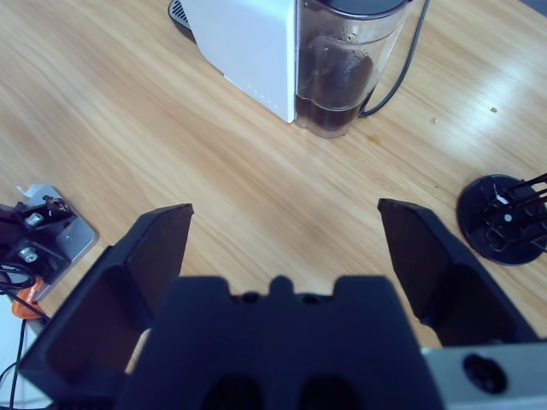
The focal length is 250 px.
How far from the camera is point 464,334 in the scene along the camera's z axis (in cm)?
7.4

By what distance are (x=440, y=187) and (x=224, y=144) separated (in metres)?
0.288

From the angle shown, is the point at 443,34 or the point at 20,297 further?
the point at 443,34

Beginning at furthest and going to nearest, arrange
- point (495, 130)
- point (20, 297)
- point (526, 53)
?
point (526, 53), point (495, 130), point (20, 297)

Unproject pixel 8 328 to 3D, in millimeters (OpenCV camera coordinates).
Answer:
(-340, 139, 301)

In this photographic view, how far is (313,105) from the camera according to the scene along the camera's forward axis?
297 millimetres

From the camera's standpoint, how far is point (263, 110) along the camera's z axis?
35.8 cm

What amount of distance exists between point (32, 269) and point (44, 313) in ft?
0.188

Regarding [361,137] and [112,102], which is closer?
[361,137]

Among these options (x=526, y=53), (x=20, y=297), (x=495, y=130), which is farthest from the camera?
(x=526, y=53)

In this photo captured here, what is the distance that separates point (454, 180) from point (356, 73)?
19.6 centimetres

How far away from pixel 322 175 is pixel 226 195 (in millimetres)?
129

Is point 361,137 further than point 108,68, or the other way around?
point 108,68

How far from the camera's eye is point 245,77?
33.1 cm

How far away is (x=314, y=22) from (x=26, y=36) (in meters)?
0.540

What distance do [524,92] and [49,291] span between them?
690 mm

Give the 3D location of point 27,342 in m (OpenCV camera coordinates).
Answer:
(-0.308, 0.153, 0.296)

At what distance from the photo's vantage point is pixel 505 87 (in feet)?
1.153

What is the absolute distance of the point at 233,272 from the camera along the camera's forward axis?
1.007ft

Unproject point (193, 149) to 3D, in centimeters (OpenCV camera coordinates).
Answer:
(-11.9, -9.4, 34.7)

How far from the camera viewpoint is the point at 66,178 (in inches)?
13.55

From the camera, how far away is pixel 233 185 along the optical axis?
333 mm

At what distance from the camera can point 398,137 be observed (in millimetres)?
341
